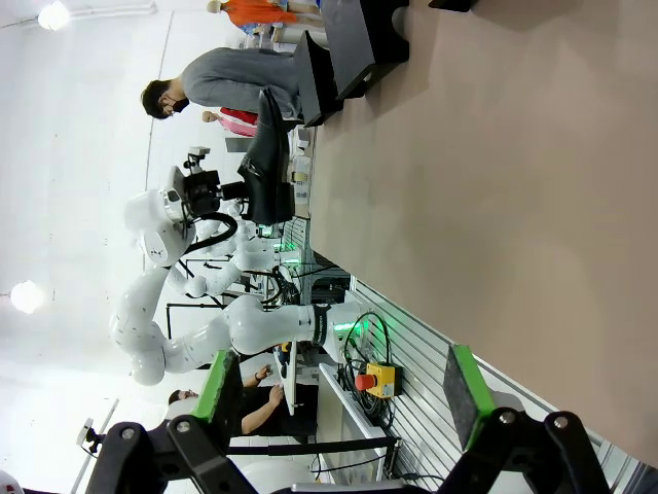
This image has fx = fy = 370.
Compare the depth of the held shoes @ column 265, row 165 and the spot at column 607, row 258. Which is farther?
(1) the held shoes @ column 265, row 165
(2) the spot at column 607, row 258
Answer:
(1)
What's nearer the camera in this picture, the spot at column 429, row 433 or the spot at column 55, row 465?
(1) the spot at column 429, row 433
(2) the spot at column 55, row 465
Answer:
(1)
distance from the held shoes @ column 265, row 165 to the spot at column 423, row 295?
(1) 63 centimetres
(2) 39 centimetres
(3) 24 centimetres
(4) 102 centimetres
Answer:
(2)
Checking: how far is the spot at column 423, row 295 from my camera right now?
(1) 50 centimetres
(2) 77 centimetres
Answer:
(1)
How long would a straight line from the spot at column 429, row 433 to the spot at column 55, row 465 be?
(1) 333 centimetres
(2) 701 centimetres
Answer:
(1)
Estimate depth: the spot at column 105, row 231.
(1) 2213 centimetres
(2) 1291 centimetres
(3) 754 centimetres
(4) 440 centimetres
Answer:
(4)
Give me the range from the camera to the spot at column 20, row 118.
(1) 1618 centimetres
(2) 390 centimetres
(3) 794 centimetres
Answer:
(2)
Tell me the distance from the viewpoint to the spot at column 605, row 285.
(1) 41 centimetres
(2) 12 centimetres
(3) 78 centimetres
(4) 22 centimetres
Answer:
(4)
